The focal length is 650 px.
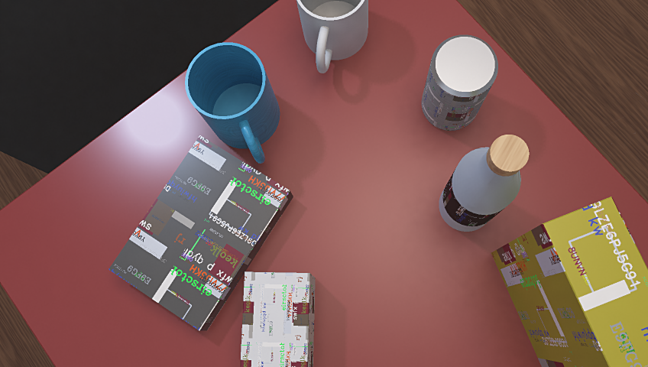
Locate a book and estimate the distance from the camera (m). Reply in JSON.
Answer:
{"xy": [202, 233], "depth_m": 0.712}

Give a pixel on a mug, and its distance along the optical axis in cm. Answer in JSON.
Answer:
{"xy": [230, 92], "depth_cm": 77.8}

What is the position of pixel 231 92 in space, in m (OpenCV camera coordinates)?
(-0.111, -0.108, 0.778)

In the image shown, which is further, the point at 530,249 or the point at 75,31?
the point at 75,31

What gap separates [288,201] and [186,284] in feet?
0.474

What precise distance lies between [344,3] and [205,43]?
570 millimetres

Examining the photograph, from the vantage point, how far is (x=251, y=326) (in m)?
0.652

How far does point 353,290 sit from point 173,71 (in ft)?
2.461

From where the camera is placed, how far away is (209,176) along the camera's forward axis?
28.56 inches

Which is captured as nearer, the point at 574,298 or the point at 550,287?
the point at 574,298

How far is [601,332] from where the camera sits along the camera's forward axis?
493 millimetres

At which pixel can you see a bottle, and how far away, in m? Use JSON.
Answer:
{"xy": [484, 183], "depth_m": 0.563}

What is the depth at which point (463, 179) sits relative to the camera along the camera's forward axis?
1.931 feet

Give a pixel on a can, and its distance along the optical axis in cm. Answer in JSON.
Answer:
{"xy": [458, 81], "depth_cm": 64.0}

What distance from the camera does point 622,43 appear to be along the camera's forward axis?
1.556m

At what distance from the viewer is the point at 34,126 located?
3.738ft

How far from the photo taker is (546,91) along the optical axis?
1.543 metres

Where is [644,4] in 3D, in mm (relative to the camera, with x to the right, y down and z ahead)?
(772, -432, 1573)

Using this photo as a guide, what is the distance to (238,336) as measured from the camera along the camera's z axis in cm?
72.2

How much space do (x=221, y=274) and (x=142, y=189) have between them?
5.93 inches
